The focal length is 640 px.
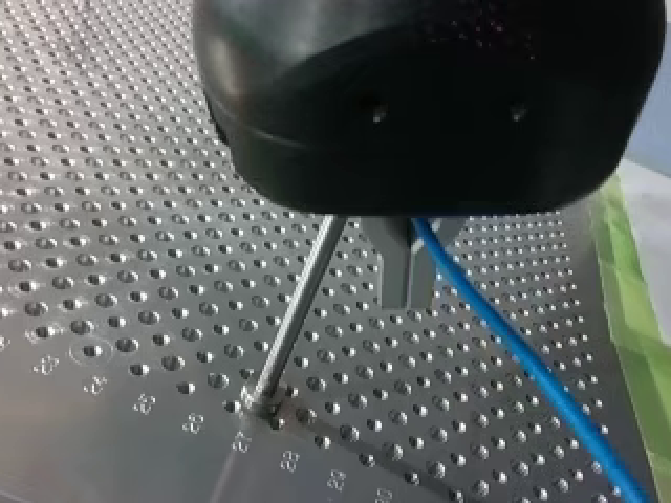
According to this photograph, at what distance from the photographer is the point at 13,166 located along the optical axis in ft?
1.115

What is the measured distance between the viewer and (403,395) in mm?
298

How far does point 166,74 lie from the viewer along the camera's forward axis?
50.2 centimetres

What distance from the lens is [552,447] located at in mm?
306

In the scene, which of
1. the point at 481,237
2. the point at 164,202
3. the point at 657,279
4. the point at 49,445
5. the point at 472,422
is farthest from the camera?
the point at 657,279

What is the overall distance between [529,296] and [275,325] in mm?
190

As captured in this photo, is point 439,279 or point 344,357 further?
point 439,279

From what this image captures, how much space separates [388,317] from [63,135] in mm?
218

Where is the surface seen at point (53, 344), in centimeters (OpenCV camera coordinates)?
(-11.1, 3.7, 25.5)

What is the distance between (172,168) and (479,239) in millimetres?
217

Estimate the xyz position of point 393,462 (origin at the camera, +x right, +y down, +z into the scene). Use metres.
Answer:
(0.024, 0.088, 0.264)

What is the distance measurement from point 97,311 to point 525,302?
10.19 inches

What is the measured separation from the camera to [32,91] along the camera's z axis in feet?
1.354

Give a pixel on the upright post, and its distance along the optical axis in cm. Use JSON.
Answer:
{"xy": [294, 319], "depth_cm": 24.0}

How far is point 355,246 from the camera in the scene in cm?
39.2

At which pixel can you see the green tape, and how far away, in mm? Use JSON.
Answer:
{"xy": [638, 346], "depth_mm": 411}

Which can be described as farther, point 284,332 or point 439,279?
point 439,279

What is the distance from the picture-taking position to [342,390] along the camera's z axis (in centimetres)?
28.8

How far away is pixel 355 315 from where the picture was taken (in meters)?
0.336
